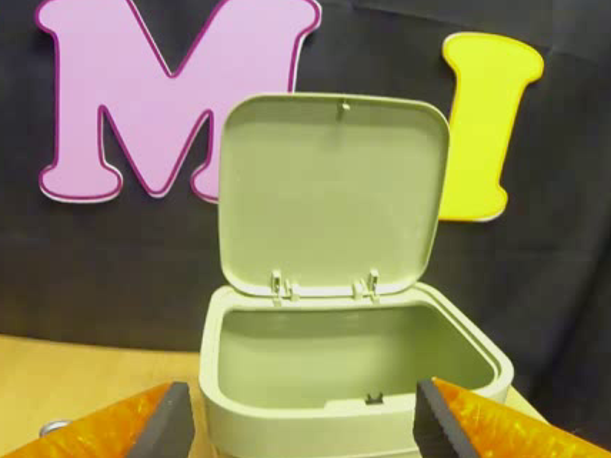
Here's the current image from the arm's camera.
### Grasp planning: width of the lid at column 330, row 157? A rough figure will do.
189 mm.

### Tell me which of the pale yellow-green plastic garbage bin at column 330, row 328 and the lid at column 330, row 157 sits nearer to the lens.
The lid.

